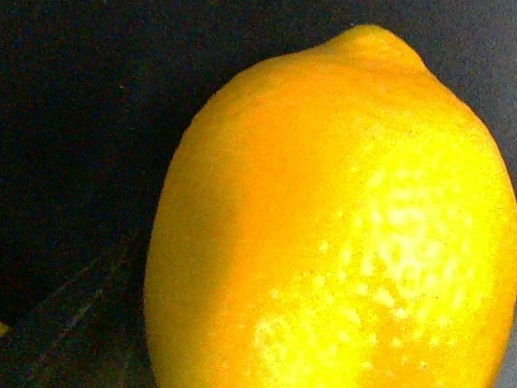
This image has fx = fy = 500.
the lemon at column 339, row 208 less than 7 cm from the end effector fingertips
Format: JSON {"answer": true}
